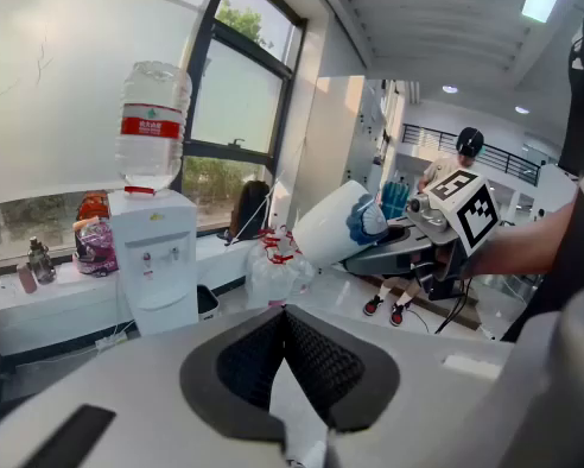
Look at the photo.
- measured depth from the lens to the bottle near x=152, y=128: 42 centimetres
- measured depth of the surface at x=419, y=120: 538 centimetres
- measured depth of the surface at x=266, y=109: 136 centimetres
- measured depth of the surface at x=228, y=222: 157 centimetres
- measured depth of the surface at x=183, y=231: 63 centimetres
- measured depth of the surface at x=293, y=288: 122 centimetres
